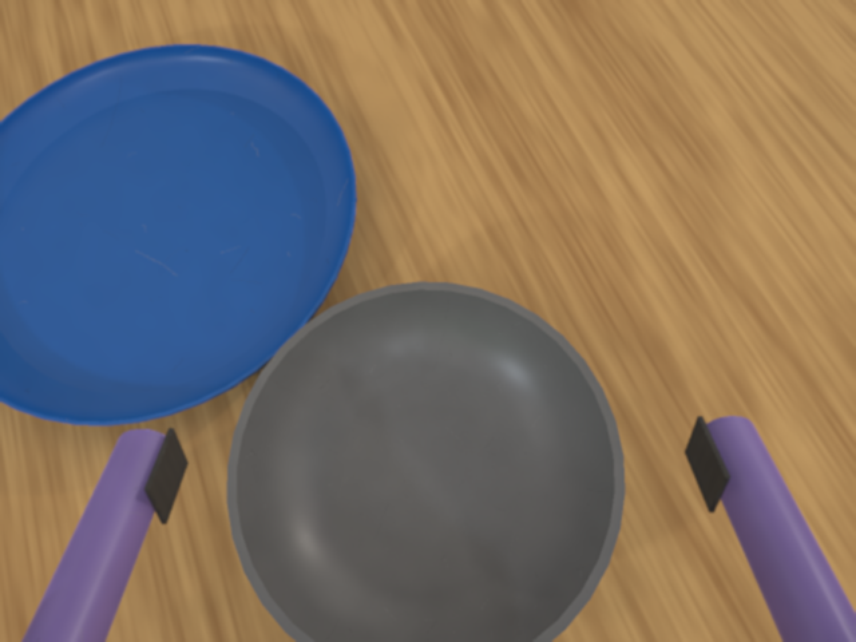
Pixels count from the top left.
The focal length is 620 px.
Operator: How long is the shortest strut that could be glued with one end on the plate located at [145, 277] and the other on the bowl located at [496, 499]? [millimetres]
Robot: 11
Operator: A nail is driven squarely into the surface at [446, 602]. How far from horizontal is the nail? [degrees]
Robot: 55
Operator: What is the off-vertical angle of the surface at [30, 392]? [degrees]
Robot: 57
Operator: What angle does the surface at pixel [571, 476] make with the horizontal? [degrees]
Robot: 45
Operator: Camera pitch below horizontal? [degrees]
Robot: 68
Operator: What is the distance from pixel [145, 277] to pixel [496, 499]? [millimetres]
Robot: 161
